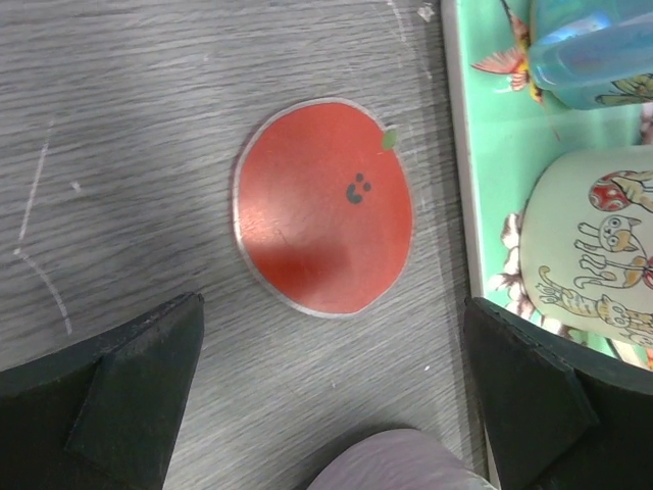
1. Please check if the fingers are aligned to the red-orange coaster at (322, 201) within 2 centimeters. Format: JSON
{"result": true}
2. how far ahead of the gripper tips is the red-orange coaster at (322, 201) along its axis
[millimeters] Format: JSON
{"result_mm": 43}
